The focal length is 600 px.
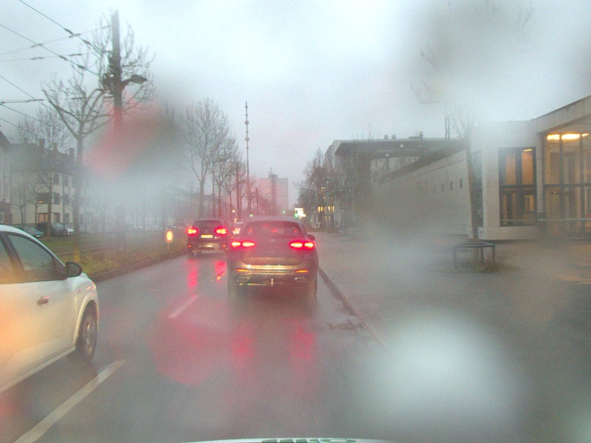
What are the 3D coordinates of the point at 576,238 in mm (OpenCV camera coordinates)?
(13171, 759, 28424)

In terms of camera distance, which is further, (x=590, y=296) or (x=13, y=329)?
(x=590, y=296)

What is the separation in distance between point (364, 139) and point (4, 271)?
40372 millimetres

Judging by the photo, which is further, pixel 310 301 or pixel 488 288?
pixel 488 288

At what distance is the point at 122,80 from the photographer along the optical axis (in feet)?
58.7

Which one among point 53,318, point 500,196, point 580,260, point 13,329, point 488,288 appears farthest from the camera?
point 500,196

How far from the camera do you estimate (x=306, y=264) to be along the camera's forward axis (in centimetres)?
1140

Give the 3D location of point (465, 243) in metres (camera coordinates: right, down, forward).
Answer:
(4.99, 0.61, 17.61)

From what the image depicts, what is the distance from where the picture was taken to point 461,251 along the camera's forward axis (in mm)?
17722

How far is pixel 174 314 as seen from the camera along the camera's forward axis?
31.8 feet

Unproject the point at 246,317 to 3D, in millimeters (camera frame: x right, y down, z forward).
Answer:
(-920, 1727, 11240)

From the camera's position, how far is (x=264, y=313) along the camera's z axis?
11310mm

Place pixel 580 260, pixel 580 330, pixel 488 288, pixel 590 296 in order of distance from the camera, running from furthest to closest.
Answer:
pixel 580 260 > pixel 488 288 > pixel 590 296 > pixel 580 330

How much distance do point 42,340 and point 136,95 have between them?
1430cm

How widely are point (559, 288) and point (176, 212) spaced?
1987 centimetres

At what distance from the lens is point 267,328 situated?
11295mm

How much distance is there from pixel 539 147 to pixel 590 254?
11.2m

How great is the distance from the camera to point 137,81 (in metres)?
20.8

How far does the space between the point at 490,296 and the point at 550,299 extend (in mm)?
999

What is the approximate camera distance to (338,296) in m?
11.4

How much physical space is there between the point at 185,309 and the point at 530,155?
2289 centimetres

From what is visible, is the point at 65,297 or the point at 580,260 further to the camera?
the point at 580,260

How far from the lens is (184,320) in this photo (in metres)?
9.22
